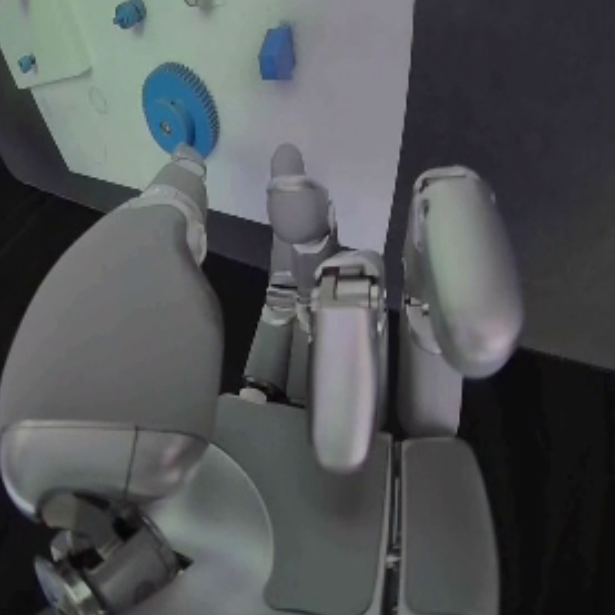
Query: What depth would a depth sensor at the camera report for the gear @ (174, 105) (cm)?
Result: 15.4
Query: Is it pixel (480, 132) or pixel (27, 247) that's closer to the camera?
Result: pixel (480, 132)
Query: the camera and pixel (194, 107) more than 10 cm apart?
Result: Yes.
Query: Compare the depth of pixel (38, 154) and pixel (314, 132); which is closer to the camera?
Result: pixel (314, 132)
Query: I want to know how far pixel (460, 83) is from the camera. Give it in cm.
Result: 12.2
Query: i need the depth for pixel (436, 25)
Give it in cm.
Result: 10.5
